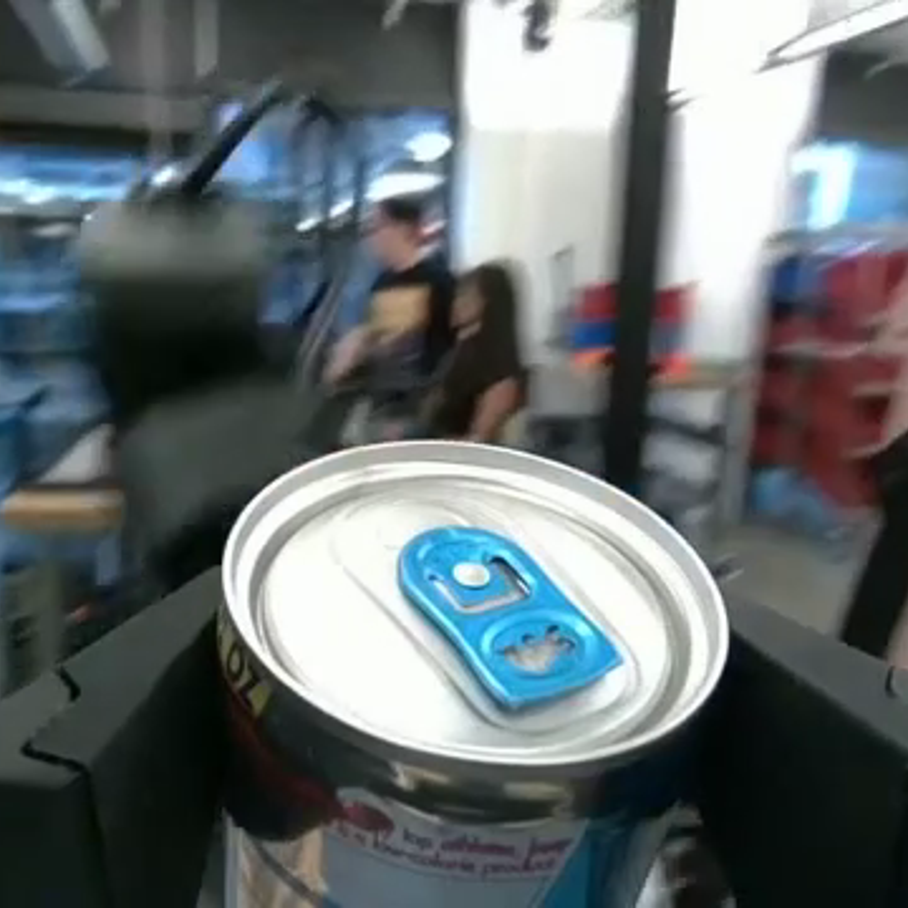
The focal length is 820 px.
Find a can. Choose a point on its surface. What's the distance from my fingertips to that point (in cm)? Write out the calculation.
Where the fingertips would meet: pixel (447, 604), depth ≈ 11.0 cm
Can: pixel (404, 795), depth ≈ 7.7 cm
Forward = object depth - fingertip depth = 7.7 - 11.0 = -3.3 cm
Right of the fingertips ≈ -0.7 cm
Down from the fingertips ≈ 1.3 cm
Distance = sqrt(forward^2 + right^2 + down^2) = sqrt((-3.3)^2 + (-0.7)^2 + 1.3^2) = 3.6 cm
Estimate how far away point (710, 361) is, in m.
3.849
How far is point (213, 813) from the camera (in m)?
0.089
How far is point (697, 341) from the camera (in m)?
3.820
